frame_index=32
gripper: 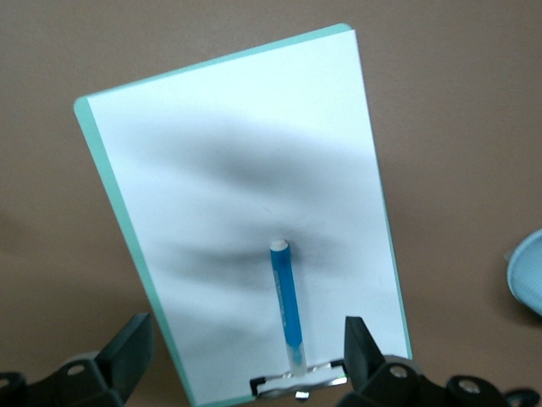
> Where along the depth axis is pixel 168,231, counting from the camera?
27.9 cm.
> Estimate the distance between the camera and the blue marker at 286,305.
28.6 cm.
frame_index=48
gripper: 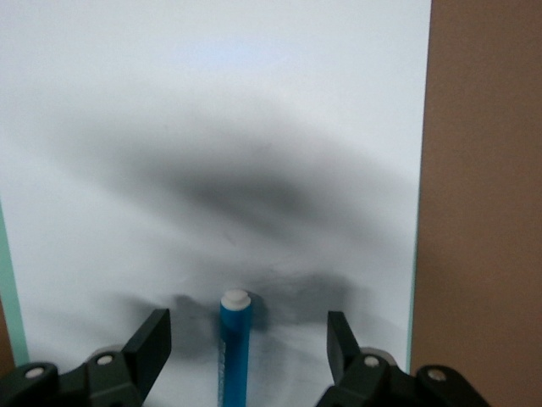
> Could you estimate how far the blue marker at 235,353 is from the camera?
17.1 cm.
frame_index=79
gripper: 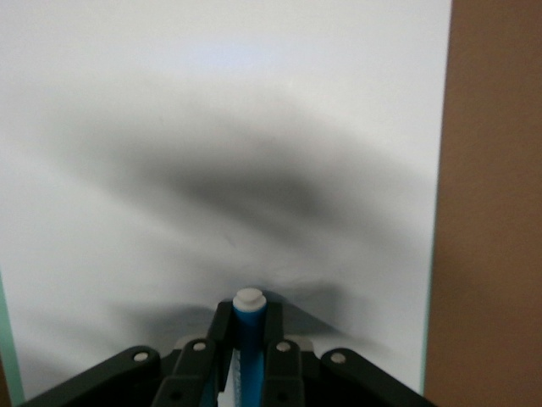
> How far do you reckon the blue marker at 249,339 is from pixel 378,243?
7.4 cm.
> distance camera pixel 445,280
16.1 cm.
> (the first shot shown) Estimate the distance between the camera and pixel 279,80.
25.1 cm.
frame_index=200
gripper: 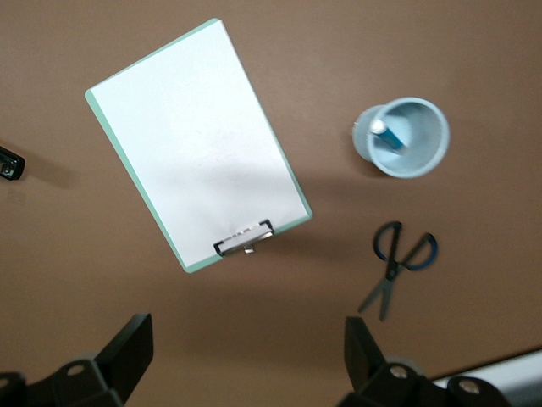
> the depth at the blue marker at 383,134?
38.7 cm.
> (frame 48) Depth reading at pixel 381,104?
15.7 cm.
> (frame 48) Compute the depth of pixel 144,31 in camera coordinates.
15.0 cm.
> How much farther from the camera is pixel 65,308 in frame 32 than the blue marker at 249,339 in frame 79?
15.2 cm.
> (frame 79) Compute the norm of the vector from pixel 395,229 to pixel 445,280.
3.8 cm.
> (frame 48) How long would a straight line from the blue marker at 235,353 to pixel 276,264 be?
5.2 cm.
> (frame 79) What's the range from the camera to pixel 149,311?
16.4 cm.
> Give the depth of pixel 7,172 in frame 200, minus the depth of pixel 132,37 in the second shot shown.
33.7 cm.
